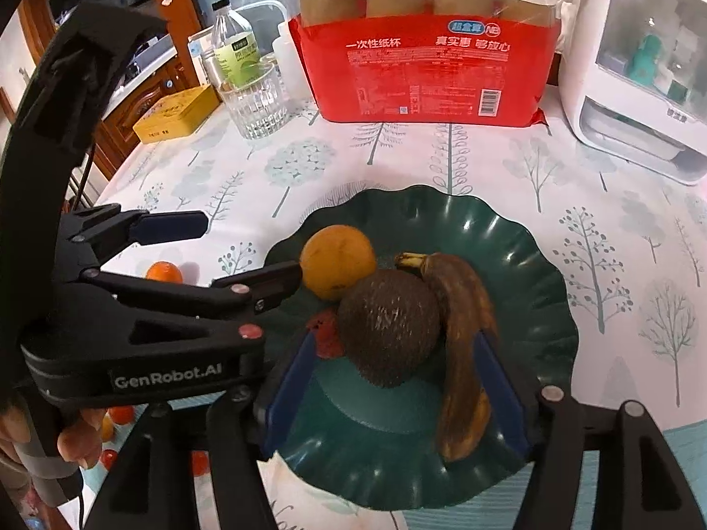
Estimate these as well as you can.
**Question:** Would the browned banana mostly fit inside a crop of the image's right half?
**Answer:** yes

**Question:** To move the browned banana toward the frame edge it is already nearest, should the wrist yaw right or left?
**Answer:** left

